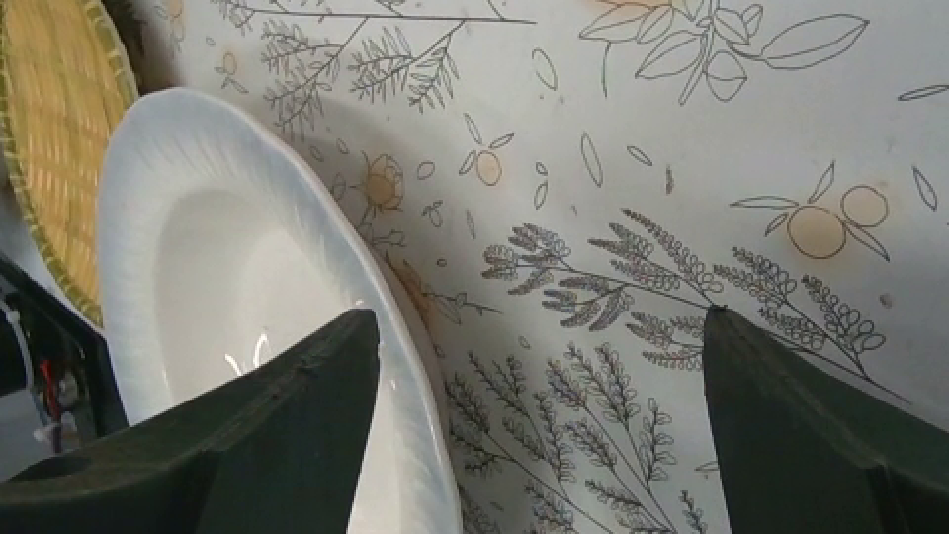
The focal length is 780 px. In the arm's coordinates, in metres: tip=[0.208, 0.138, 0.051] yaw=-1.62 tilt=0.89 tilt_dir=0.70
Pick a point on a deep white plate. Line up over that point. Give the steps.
Deep white plate: at (232, 256)
Spot straight below the gripper: (656, 273)
Gap right in the image ~ -0.168 m
Gap up in the image ~ -0.026 m (as if seen from straight overhead; perspective puts the point's pixel above the landing spot)
Image right, in the arm's axes = (cos(yaw), sin(yaw)) = (cos(-1.62), sin(-1.62)) = (-0.049, -0.999)
Image up, in the arm's axes = (-sin(yaw), cos(yaw)) = (0.999, -0.049)
Move = gap right * image right + gap up * image up = -0.168 * (-0.049, -0.999) + (-0.026) * (0.999, -0.049) = (-0.018, 0.169) m
New position = tip + move = (0.208, 0.138) + (-0.018, 0.169) = (0.190, 0.307) m
Length of the move = sqrt((-0.018)**2 + 0.169**2) = 0.170 m
Lined up before the move (within 0.02 m)? 0.170 >= 0.02, so no
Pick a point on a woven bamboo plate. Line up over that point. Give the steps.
Woven bamboo plate: at (64, 88)
Spot straight below the gripper: (656, 273)
Gap right in the image ~ -0.327 m
Gap up in the image ~ 0.025 m
Image right, in the arm's axes = (cos(yaw), sin(yaw)) = (cos(-1.62), sin(-1.62)) = (-0.049, -0.999)
Image up, in the arm's axes = (-sin(yaw), cos(yaw)) = (0.999, -0.049)
Move = gap right * image right + gap up * image up = -0.327 * (-0.049, -0.999) + 0.025 * (0.999, -0.049) = (0.041, 0.325) m
New position = tip + move = (0.208, 0.138) + (0.041, 0.325) = (0.249, 0.463) m
Length of the move = sqrt(0.041**2 + 0.325**2) = 0.328 m
Lined up before the move (within 0.02 m)? 0.328 >= 0.02, so no
